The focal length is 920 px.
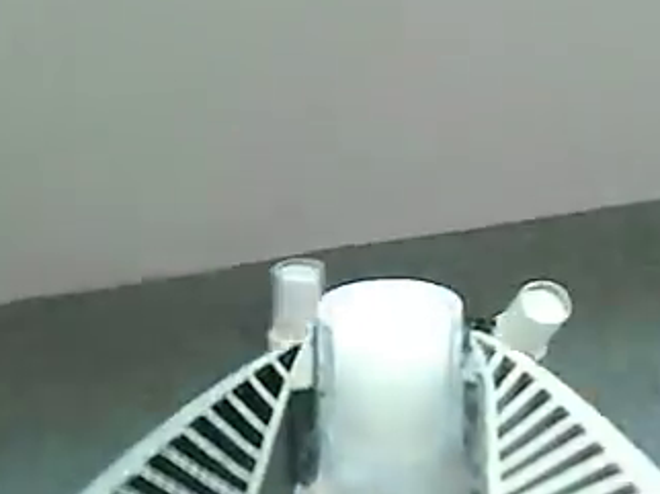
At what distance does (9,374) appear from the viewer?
0.48 m

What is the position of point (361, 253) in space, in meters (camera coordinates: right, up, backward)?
(0.019, -0.004, -0.557)

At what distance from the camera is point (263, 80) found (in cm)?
47.7

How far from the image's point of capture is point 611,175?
0.57 metres

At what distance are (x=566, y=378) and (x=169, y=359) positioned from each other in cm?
20.8

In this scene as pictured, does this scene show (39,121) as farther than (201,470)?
Yes

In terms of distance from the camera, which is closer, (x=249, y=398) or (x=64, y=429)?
(x=249, y=398)

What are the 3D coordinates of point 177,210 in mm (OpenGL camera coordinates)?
(-84, 20, -514)

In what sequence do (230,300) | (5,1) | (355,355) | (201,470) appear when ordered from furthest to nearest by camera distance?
(230,300)
(5,1)
(355,355)
(201,470)

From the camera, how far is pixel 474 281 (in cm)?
53.7

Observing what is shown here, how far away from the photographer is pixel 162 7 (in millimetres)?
440

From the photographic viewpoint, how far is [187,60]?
1.510 ft

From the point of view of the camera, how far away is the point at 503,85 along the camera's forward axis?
0.51m

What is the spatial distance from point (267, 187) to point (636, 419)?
0.23 meters

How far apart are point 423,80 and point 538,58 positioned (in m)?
0.07

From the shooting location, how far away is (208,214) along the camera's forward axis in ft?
1.71

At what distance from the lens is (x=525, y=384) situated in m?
0.12

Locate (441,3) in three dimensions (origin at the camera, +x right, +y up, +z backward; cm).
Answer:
(5.8, 12.6, -47.1)

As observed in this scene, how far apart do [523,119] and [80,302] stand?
27.2cm

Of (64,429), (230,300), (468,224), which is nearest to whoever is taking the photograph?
(64,429)

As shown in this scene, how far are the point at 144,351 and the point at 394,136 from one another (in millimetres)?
179

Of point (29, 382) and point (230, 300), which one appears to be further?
point (230, 300)

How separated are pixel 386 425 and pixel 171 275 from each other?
42.4 centimetres
